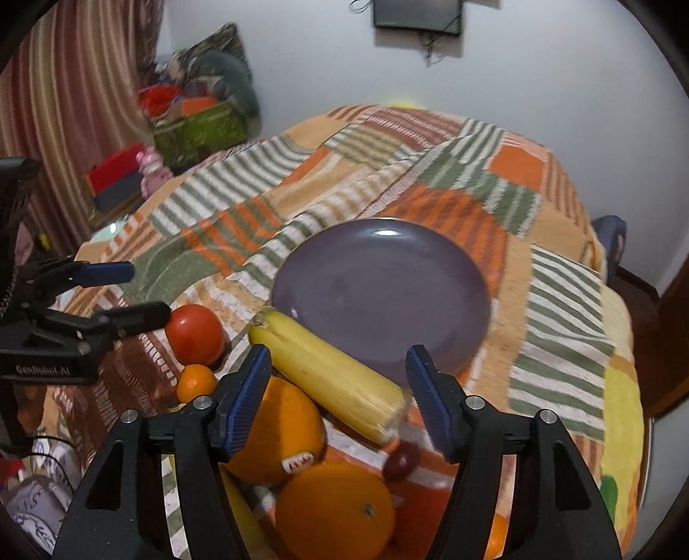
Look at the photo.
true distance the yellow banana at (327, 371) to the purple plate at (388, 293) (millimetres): 117
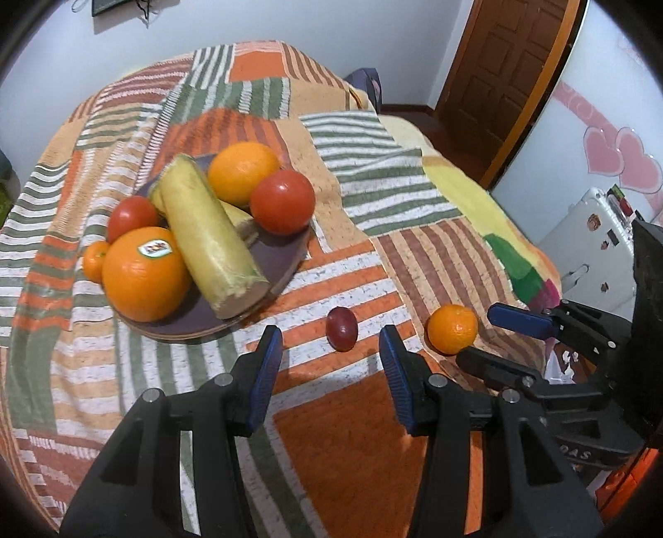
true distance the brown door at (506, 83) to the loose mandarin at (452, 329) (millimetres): 1935
